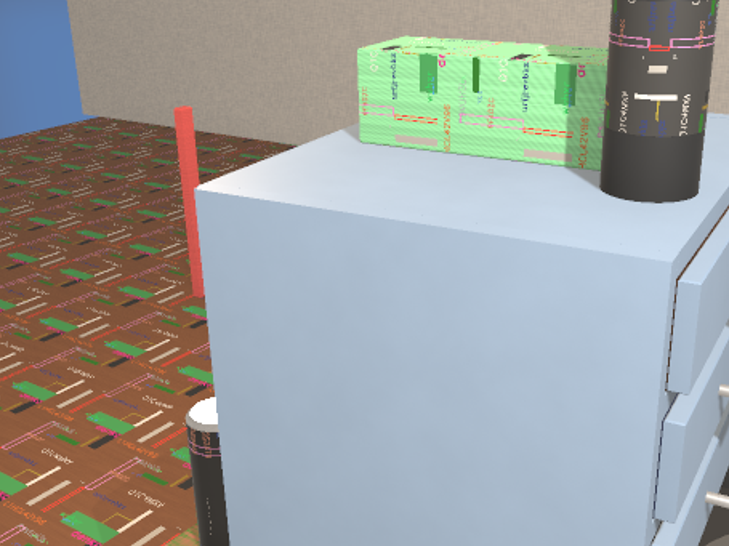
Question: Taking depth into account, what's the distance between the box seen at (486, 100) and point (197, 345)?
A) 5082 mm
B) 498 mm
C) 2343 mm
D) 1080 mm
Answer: C)

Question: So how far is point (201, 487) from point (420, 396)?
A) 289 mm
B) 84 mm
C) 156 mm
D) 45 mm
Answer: A)

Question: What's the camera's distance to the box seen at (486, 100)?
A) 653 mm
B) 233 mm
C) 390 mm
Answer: A)

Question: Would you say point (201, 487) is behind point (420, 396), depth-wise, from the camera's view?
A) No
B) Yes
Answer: B)

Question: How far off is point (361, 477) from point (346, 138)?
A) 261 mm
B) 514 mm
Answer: A)

